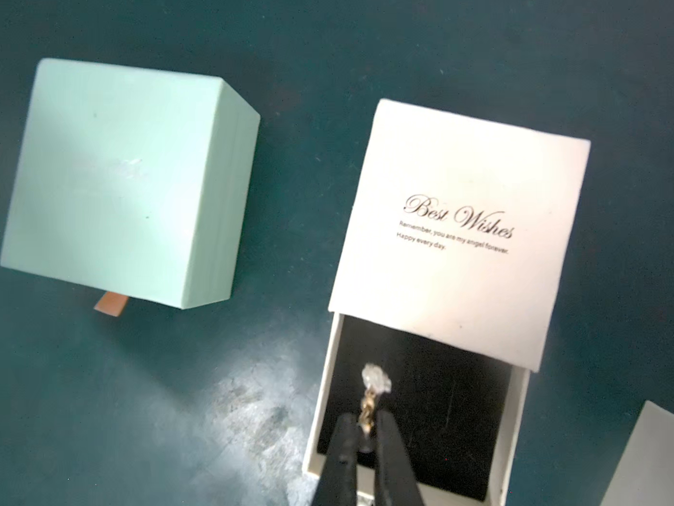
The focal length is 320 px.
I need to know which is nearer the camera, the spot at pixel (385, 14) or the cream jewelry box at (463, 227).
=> the cream jewelry box at (463, 227)
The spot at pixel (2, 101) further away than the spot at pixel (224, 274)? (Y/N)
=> Y
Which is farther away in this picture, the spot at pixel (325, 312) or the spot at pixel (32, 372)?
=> the spot at pixel (32, 372)
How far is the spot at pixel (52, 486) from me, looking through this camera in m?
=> approx. 0.190m
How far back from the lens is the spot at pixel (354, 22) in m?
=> approx. 0.175m
